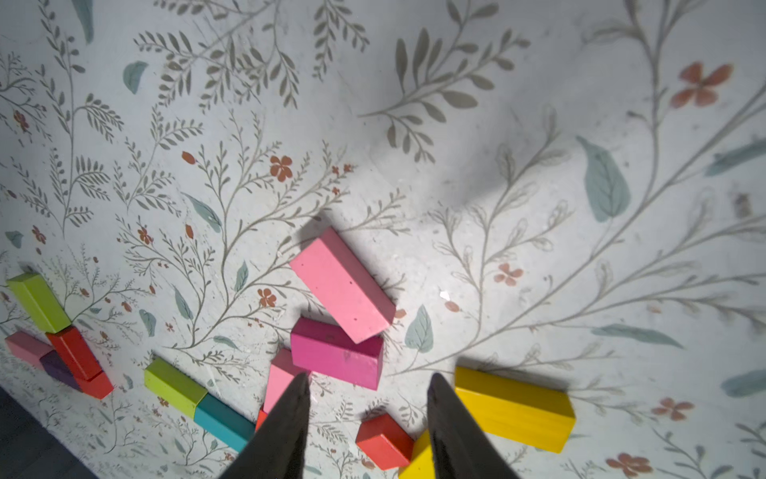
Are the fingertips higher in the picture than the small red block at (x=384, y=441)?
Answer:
Yes.
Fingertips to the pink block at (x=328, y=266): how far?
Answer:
Roughly 2.6 inches.
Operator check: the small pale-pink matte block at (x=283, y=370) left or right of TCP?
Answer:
Left.
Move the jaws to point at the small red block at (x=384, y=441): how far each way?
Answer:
0.3 inches to the right, 4.8 inches down.
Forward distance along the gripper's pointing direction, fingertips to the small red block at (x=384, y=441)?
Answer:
Roughly 1.9 inches.
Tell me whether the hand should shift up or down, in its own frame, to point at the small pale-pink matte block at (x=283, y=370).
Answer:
Down.
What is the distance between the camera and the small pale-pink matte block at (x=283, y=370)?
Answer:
Roughly 7.6 inches.
